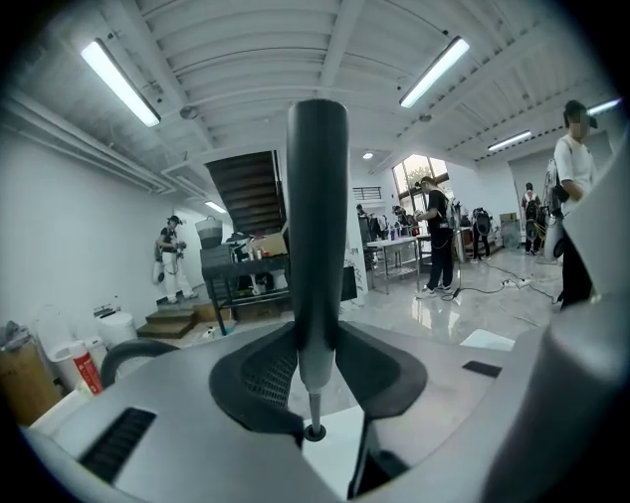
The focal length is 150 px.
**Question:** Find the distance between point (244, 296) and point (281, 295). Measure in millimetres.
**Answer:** 742 millimetres.

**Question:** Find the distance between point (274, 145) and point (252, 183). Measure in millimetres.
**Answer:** 1341 millimetres.

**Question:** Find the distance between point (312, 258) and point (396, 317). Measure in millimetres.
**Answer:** 2507 millimetres.

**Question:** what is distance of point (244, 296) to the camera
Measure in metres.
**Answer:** 2.688 metres.

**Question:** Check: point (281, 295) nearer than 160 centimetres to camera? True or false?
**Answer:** False.

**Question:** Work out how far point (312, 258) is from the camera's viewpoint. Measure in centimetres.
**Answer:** 8.5 centimetres.

